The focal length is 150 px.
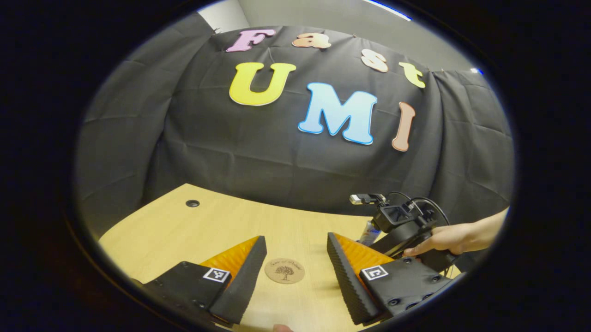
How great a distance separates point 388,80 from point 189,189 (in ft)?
4.634

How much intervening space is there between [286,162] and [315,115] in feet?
1.029

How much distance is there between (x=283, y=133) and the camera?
727mm

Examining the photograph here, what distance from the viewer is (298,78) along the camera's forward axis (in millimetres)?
666

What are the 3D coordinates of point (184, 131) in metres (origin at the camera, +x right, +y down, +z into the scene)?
(-0.716, -0.294, 0.697)

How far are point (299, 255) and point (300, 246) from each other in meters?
0.048

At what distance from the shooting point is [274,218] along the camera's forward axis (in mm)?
583

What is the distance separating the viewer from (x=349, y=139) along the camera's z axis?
0.728 meters

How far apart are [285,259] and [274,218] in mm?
233

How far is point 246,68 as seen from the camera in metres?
0.642

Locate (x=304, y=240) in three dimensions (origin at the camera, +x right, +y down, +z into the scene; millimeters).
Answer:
(23, 279, 484)

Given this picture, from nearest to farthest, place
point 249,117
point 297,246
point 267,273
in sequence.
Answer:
point 267,273
point 297,246
point 249,117

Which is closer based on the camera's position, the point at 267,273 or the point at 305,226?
the point at 267,273

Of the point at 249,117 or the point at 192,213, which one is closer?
the point at 192,213

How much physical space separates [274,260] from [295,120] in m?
0.696

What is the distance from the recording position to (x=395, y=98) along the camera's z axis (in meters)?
0.679

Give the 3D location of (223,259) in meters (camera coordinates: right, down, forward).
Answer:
(-0.058, 0.077, 0.085)

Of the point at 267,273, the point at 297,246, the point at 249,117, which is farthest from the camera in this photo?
the point at 249,117

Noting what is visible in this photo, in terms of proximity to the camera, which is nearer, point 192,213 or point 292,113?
point 192,213

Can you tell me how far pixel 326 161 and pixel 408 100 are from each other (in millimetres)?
772

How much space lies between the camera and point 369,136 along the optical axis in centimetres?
72.8

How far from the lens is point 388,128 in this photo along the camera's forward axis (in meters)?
0.719

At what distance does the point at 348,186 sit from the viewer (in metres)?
0.790
